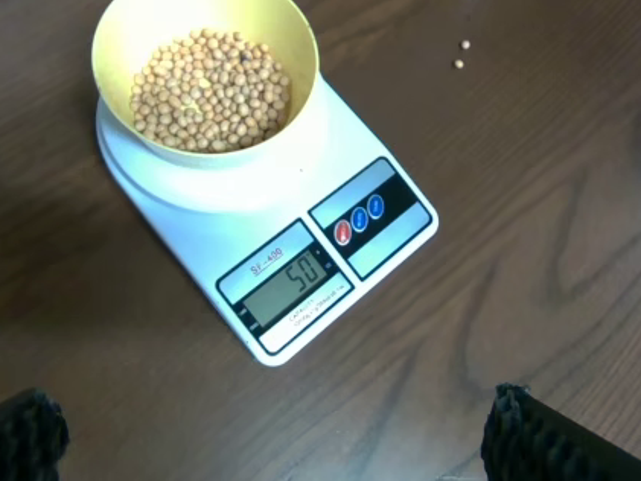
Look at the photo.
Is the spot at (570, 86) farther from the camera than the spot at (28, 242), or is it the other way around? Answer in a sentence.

Comparing how far the spot at (570, 86) and the spot at (28, 242) are from the camera, the farther is the spot at (570, 86).

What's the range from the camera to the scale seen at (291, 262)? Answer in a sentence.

The distance from the camera to the scale seen at (291, 262) is 298 mm.

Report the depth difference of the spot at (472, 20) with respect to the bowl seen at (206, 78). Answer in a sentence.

The distance from the camera to the spot at (472, 20) minus the distance to the bowl seen at (206, 78) comes out to 122 mm.

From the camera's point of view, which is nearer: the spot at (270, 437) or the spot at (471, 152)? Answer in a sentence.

Between the spot at (270, 437) and the spot at (471, 152), the one that comes first in depth is the spot at (270, 437).

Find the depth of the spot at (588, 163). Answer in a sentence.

The spot at (588, 163) appears at a camera distance of 389 mm.

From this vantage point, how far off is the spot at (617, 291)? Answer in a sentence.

The camera's distance to the spot at (617, 291) comes out to 359 mm.

